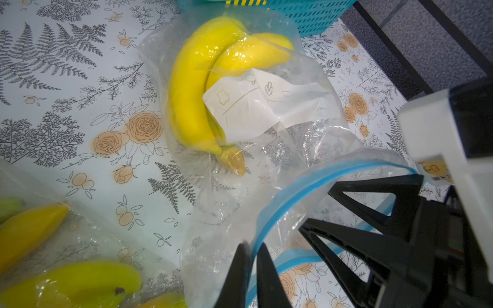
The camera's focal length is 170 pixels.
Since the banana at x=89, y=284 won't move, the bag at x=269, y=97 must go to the left in the image to meet it.
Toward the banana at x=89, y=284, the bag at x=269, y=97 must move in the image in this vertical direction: down.
